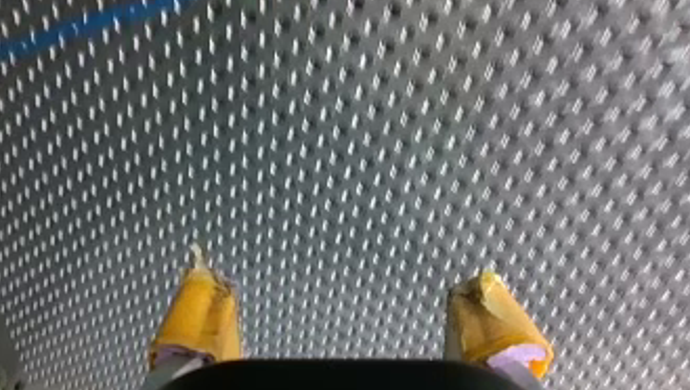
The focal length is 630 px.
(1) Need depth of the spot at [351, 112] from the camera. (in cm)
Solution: 38.3 centimeters.
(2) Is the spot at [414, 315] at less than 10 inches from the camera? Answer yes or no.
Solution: No.
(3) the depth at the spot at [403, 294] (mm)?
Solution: 476 millimeters.
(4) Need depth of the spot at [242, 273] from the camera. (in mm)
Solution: 501 millimeters.
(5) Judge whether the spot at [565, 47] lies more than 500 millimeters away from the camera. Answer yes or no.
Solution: No.
